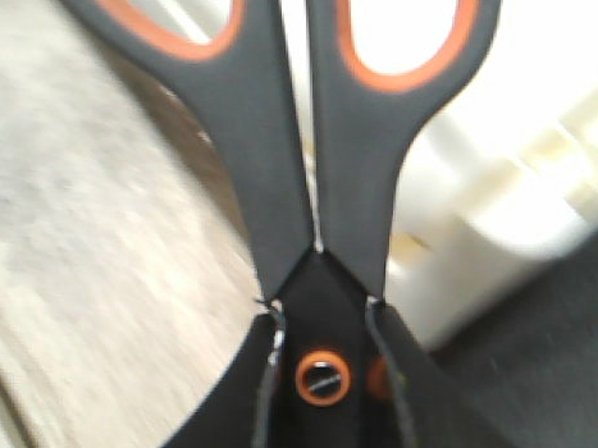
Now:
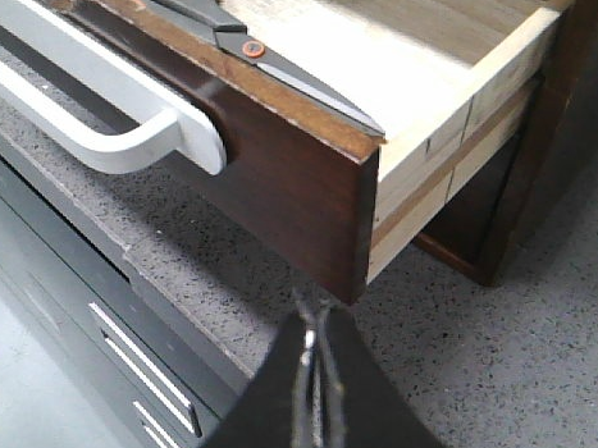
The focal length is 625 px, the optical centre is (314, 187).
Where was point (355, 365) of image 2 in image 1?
on the gripper
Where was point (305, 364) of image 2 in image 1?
on the gripper
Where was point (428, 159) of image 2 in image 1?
out of view
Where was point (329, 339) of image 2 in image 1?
on the gripper
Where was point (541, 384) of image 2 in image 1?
out of view
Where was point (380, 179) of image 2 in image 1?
out of view
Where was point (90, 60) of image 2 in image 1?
out of view
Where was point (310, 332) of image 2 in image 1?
on the gripper
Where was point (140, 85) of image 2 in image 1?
out of view
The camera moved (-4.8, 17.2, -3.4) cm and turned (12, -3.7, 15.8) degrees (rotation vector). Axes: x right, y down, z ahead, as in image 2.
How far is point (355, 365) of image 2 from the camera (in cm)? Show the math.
In image 1: it moves with the camera, so can't triangulate
Depth by eye ≈ 9.1 cm
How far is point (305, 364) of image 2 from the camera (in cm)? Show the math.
In image 1: it moves with the camera, so can't triangulate
Depth by eye ≈ 9.2 cm
